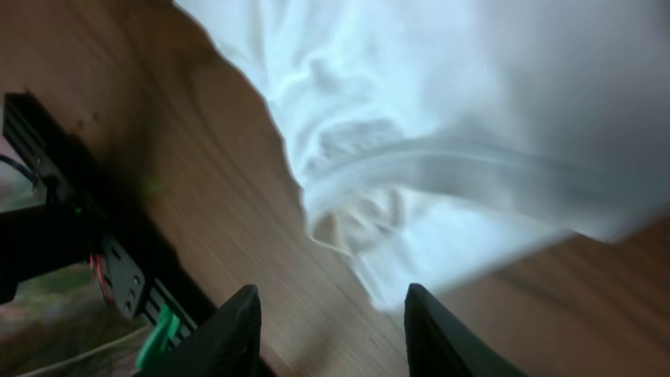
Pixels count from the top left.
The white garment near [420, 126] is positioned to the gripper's right.
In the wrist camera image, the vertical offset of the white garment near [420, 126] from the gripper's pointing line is 1.1 inches up.
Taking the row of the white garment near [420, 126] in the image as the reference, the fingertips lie below it.
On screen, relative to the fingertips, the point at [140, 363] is lower.
